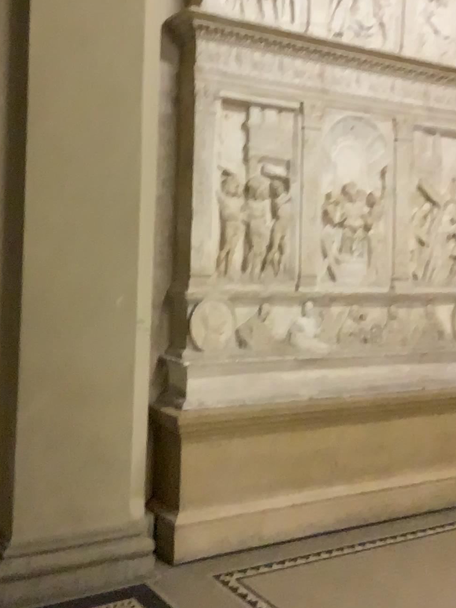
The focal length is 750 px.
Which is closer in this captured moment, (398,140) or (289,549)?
(289,549)

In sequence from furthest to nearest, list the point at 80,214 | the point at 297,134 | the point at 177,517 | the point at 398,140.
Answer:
the point at 398,140 → the point at 297,134 → the point at 177,517 → the point at 80,214

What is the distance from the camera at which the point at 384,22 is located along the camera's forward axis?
186 inches

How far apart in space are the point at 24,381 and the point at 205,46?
2.04 metres

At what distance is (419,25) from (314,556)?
3390 mm

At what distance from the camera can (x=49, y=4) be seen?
11.0 ft

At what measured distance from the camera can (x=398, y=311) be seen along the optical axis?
4.93 metres

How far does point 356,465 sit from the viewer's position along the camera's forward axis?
15.3 feet

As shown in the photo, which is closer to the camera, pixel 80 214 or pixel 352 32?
pixel 80 214

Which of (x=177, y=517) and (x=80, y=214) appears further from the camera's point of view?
(x=177, y=517)

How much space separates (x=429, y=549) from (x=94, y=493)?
76.0 inches

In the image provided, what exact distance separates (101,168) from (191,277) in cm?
87

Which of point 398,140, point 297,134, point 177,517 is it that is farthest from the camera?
point 398,140

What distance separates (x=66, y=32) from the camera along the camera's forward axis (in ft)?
11.1

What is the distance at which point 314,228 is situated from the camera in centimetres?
457

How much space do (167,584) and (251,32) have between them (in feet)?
9.62

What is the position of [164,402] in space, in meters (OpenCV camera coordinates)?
(-0.35, 0.53, 4.08)

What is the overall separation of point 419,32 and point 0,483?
3781 millimetres

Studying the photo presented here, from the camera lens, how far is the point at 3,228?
11.4ft

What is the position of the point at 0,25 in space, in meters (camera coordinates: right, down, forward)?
(-1.08, -1.31, 3.41)

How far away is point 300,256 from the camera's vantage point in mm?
4516

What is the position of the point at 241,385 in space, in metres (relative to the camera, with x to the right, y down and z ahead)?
(0.07, 0.45, 4.19)

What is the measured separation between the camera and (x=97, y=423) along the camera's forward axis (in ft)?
12.0
